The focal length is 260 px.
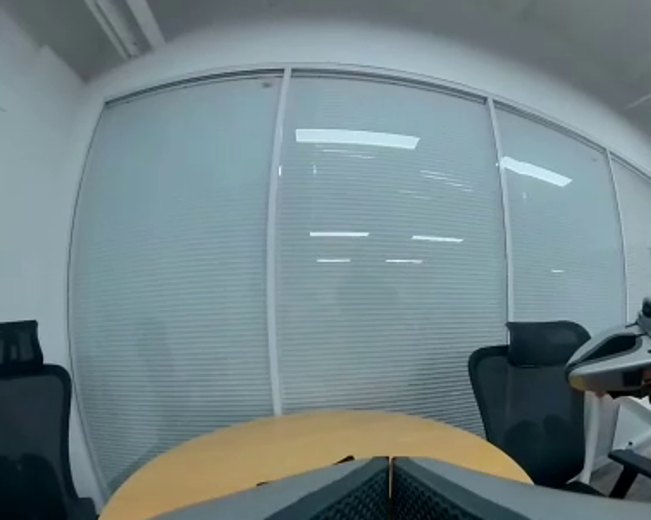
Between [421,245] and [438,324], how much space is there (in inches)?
13.94

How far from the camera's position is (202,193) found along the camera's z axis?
115.2 centimetres

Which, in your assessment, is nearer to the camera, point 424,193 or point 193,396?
point 193,396

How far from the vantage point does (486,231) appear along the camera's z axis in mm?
1103

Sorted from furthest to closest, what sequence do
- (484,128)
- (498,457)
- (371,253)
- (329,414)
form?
(484,128), (371,253), (329,414), (498,457)

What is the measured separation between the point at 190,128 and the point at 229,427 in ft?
4.342

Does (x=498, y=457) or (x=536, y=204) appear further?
(x=536, y=204)

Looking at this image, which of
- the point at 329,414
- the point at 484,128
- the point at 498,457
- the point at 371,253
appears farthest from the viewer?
the point at 484,128

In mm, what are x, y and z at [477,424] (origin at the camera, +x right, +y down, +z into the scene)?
(696, 744, 901)

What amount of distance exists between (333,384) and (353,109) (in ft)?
4.142

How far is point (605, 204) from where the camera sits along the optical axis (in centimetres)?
116.2

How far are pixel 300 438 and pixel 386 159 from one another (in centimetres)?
117.8

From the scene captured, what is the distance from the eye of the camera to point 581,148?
1245 millimetres

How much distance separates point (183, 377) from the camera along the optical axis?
98.6cm

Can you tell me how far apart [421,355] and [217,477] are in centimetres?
85.9

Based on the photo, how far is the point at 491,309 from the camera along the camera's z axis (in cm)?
102.3

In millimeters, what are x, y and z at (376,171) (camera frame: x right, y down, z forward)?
(213, -400, 1163)

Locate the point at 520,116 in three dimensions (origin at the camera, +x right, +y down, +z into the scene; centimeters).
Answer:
(108.3, -94.1, 126.5)

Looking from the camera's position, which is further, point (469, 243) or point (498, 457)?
point (469, 243)

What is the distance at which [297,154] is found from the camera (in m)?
1.185

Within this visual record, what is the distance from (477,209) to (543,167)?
59.1 cm

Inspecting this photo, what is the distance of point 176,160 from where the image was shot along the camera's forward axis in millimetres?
1191

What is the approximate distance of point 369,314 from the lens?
40.49 inches
